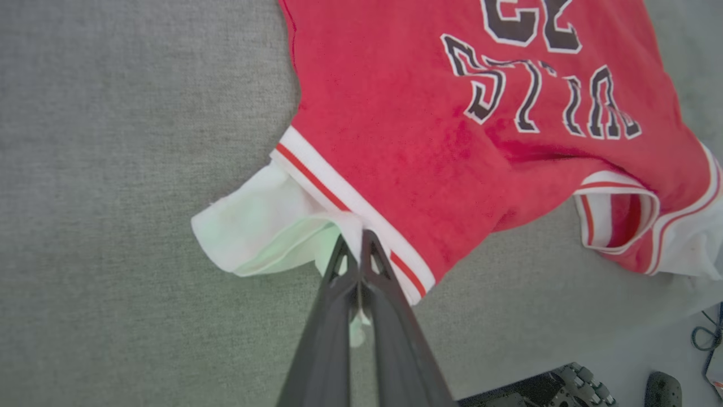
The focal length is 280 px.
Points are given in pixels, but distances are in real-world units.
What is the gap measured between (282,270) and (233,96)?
90 mm

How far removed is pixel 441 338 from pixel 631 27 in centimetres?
27.4

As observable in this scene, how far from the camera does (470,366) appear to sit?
18.4cm

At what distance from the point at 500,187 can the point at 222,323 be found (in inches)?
6.14

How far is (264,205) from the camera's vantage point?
12.3 centimetres

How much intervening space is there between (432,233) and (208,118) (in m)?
0.121

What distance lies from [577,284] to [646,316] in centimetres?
9.5

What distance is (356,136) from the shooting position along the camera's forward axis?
0.434 feet

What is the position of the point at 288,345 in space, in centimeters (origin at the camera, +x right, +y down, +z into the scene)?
(-3.9, 8.1, 14.9)

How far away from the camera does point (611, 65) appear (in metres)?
0.196

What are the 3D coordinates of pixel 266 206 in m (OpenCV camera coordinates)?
(-0.042, 0.005, 0.124)

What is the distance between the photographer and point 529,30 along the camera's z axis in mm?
177

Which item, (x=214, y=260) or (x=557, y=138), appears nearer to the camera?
(x=214, y=260)

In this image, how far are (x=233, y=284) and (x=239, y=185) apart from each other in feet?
0.163

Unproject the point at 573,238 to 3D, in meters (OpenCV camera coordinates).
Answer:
(0.154, 0.030, 0.195)

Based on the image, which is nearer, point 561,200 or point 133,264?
point 133,264

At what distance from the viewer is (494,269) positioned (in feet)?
0.588

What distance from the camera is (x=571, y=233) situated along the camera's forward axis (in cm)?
19.5

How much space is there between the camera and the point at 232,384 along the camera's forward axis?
0.468 feet

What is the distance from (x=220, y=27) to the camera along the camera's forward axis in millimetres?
134
